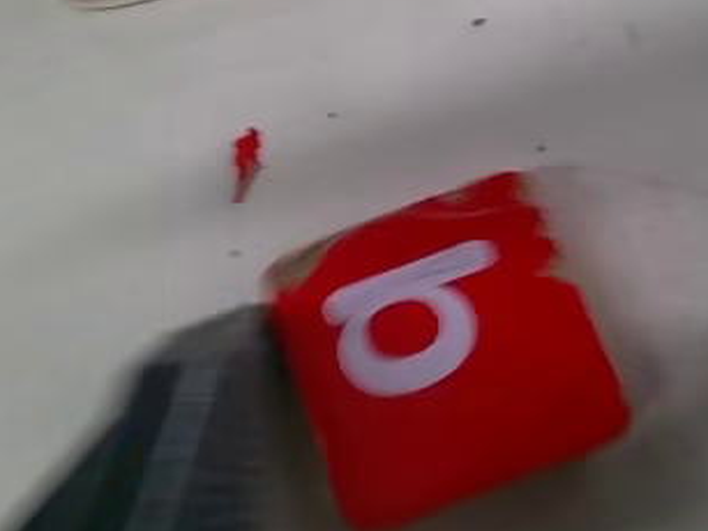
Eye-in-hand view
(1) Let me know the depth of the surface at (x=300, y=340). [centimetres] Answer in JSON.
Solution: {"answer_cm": 9.7}
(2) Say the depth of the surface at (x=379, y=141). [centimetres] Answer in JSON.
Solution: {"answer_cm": 11.1}
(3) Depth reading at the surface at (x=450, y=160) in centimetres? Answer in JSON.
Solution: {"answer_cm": 11.0}
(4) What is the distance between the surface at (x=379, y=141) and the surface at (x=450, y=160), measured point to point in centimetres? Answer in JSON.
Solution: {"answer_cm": 0.9}
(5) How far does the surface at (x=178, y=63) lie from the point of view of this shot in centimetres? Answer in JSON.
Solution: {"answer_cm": 11.6}
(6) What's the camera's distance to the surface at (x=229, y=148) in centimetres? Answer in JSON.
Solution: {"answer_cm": 11.3}
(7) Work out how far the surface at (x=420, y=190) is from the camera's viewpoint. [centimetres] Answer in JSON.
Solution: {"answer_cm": 10.9}
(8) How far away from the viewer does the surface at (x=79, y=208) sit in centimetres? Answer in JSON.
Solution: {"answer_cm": 11.2}
